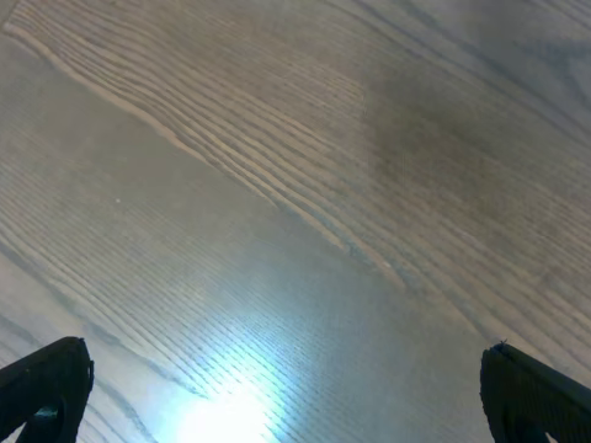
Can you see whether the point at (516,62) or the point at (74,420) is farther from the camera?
Probably the point at (516,62).
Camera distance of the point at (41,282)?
About 39.8 cm.
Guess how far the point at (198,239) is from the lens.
38.5 cm.
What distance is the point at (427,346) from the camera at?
About 35.0 cm.
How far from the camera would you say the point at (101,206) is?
Looks like 40.1 cm.
